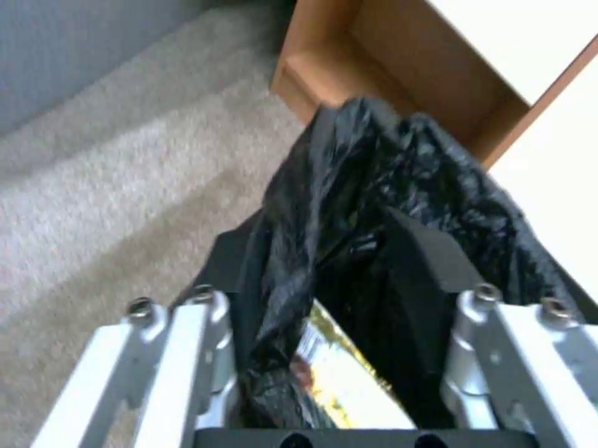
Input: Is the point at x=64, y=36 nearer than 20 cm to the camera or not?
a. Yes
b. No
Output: b
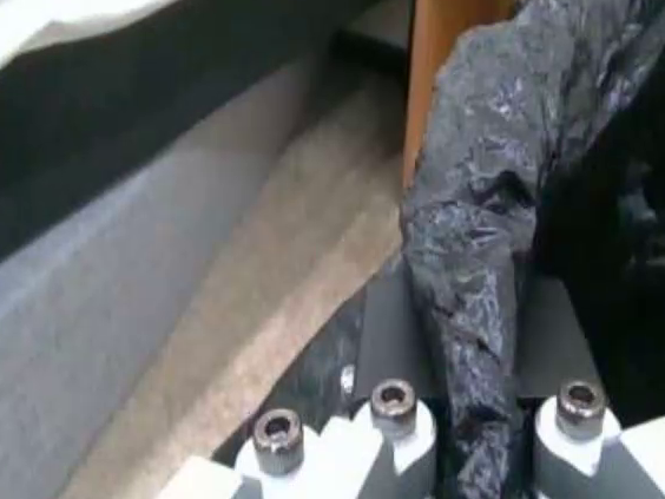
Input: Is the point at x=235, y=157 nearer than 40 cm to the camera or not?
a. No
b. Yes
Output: a
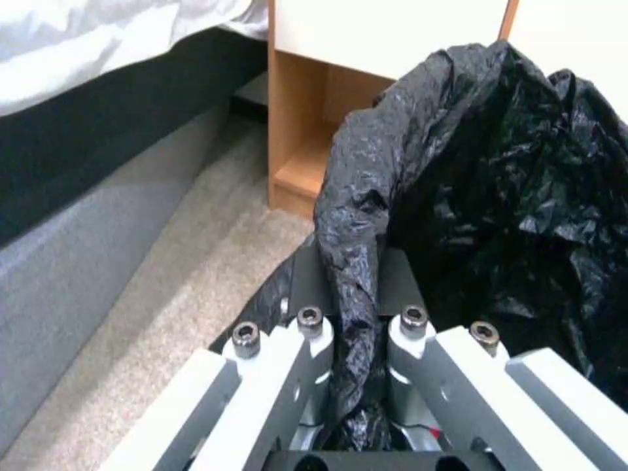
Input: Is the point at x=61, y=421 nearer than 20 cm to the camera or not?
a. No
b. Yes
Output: a
